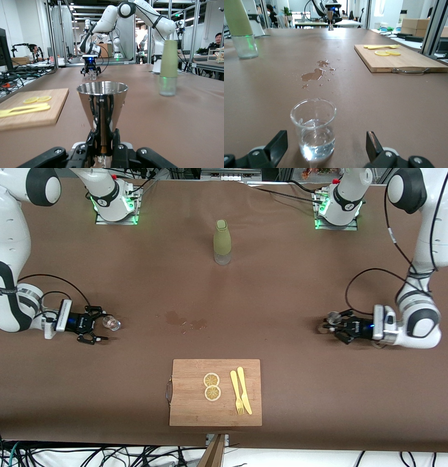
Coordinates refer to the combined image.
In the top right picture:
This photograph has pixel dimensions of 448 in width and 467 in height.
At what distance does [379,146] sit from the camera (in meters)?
0.117

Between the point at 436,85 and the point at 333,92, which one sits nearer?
the point at 333,92

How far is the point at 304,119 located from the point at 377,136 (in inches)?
4.29

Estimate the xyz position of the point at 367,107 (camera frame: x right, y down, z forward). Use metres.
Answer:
(0.057, 0.042, 0.252)

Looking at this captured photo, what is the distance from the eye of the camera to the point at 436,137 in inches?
7.50

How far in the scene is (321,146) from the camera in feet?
0.555

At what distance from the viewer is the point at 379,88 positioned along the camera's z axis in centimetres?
31.6

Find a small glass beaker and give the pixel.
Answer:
[314,128]

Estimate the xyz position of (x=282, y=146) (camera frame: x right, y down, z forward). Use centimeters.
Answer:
(-5.5, 6.2, 13.6)

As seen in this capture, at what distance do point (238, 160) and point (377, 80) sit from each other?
31.6cm

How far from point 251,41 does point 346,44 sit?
0.461m

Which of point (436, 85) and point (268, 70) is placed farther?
point (268, 70)

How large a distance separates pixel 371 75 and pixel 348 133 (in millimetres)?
228

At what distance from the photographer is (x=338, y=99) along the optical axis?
272 millimetres

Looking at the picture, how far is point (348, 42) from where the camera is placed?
831 millimetres

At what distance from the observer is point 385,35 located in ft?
3.736

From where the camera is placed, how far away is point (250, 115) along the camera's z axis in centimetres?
22.8

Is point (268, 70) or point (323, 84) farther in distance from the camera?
point (268, 70)
